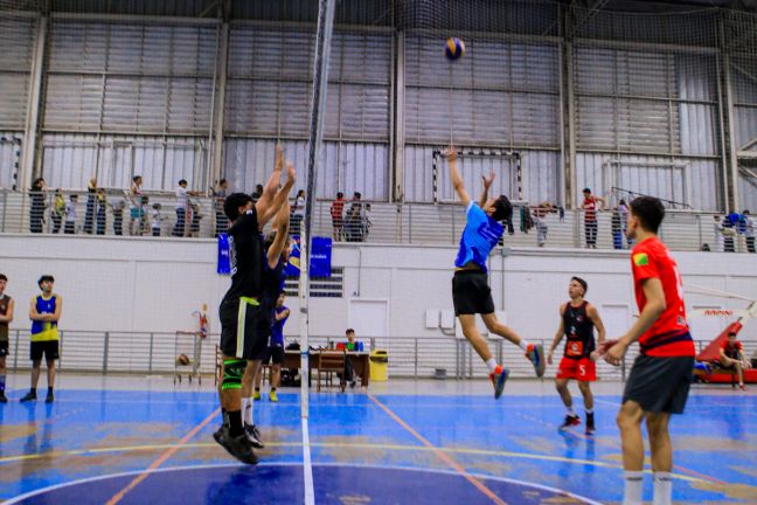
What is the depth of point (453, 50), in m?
9.13
